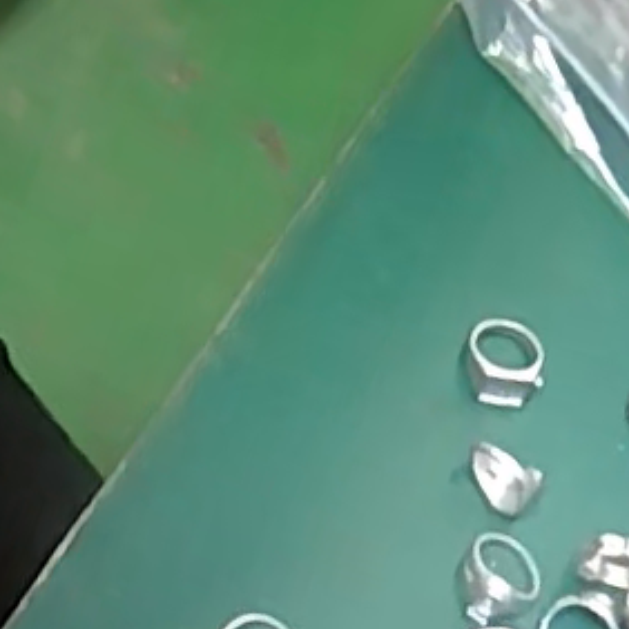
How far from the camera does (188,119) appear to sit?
126.5cm

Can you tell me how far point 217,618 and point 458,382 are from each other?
0.10 m

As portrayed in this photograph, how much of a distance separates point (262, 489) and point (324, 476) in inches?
0.72

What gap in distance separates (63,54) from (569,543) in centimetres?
104.5

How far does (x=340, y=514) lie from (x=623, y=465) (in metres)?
0.08

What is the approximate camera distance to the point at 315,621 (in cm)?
33.3

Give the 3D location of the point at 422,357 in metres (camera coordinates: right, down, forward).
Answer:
(0.032, 0.013, 0.372)

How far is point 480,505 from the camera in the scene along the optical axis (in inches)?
13.89

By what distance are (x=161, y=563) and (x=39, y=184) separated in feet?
2.97

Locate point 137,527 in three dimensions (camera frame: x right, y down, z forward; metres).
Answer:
(-0.048, 0.057, 0.339)

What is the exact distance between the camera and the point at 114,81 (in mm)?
1278

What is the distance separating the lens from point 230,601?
33.3 centimetres

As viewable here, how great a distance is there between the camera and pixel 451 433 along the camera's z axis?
36.4 centimetres

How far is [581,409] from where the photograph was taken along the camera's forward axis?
0.37 meters

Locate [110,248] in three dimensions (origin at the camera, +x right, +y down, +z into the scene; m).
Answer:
(-0.194, -0.063, 1.170)

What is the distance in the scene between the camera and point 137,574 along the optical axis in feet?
1.09

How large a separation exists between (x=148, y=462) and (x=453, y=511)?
0.285 ft

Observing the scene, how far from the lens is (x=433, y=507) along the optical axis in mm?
354
